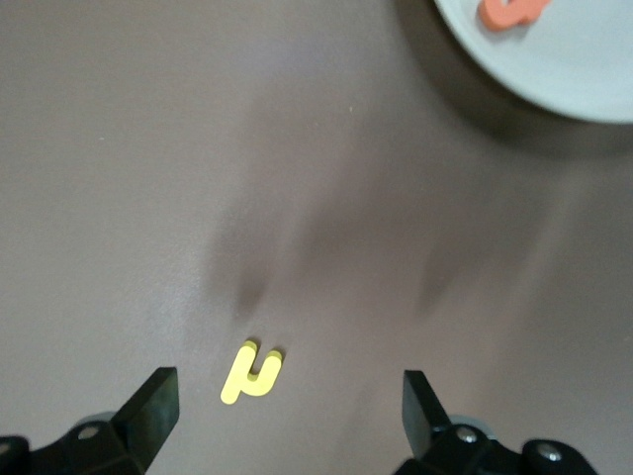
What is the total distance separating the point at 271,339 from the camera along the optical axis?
0.204 m

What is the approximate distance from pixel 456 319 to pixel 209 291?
0.132 metres

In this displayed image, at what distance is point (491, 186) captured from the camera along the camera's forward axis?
0.196 m

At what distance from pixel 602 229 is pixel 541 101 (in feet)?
0.277

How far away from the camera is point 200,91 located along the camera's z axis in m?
0.186

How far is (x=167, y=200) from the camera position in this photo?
19.3 cm

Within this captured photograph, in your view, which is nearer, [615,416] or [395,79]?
[395,79]

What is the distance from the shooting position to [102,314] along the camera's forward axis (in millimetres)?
200

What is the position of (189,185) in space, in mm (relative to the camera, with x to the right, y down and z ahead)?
(-65, -27, 192)

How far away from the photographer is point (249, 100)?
187mm

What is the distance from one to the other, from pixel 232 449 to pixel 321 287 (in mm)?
106

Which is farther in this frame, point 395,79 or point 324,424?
point 324,424

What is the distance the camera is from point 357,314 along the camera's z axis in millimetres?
204

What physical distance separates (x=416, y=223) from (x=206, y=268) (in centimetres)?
11.1

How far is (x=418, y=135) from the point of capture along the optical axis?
19.1 cm

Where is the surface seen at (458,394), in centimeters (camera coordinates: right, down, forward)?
(7.8, 8.7, 21.2)
